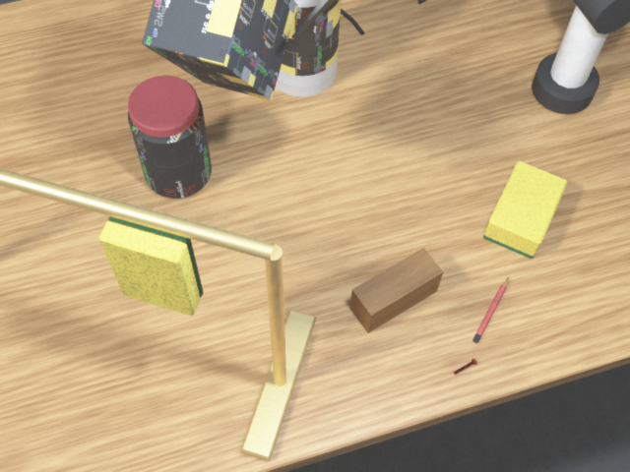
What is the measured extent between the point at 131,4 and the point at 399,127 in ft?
1.320

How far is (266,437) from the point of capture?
2.738 feet

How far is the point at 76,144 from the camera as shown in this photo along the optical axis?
1.017 m

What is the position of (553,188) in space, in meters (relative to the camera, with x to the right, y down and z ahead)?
(0.270, -0.054, 0.952)

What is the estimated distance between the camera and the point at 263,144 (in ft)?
3.353

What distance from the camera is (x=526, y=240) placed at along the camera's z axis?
3.036ft

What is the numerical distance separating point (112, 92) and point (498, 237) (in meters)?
0.506

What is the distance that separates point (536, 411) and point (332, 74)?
2.870 feet

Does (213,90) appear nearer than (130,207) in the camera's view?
No

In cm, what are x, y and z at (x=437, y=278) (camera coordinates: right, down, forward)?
(13.0, 4.5, 89.4)

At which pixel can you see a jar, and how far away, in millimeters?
[170, 136], 876 millimeters

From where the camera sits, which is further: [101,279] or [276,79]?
[101,279]

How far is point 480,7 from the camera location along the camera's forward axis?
113.9 centimetres

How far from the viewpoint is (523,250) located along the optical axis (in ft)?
3.096

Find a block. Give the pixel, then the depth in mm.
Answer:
[395, 290], 876 mm

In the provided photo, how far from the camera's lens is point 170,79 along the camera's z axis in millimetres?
897

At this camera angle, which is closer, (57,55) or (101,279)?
(101,279)

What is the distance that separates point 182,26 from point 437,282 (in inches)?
16.05

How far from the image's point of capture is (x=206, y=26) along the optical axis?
0.641 meters
